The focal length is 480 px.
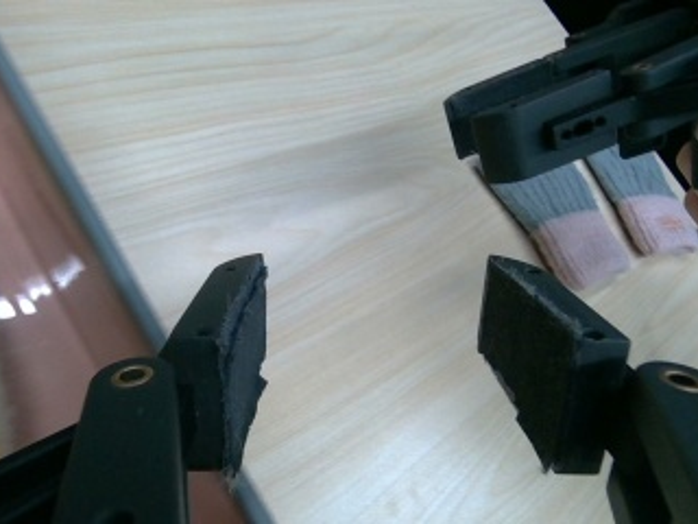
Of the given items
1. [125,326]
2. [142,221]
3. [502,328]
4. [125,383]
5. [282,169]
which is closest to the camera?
[125,383]

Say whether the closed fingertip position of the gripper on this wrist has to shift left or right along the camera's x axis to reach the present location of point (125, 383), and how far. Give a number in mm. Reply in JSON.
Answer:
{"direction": "left", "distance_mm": 37}

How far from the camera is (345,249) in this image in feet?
0.89

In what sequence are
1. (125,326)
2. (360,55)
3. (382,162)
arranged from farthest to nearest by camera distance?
(360,55), (382,162), (125,326)

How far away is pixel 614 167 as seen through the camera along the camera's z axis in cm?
41.7

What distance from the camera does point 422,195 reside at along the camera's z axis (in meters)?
0.32

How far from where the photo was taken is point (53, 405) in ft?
0.58

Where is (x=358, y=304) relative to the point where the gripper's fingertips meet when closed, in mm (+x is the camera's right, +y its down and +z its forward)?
(-1, 16, 147)

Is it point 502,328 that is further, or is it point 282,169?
point 282,169

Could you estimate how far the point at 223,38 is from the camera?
293 mm

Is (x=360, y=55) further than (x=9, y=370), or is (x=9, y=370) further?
(x=360, y=55)

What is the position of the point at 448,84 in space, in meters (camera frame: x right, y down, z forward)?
(0.078, -0.141, 0.377)

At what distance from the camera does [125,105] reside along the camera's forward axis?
0.802 ft

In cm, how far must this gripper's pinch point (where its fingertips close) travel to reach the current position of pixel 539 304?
4.2

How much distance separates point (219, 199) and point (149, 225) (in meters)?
0.04

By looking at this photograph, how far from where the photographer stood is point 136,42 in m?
0.26

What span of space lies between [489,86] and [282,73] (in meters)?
0.17

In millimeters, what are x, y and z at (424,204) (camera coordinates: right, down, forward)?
(49, -38, 314)

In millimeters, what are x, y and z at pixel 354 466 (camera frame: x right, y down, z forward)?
(2, 97, 224)

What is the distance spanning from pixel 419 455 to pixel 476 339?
80 mm

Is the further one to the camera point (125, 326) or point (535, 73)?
point (125, 326)

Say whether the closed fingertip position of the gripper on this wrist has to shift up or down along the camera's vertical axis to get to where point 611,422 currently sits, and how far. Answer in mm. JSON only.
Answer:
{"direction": "down", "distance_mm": 17}

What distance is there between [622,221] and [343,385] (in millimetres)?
309

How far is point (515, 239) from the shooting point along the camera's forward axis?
1.115 ft

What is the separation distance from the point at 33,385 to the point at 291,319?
0.369 feet

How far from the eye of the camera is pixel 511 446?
268mm

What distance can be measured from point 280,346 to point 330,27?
24.0 cm
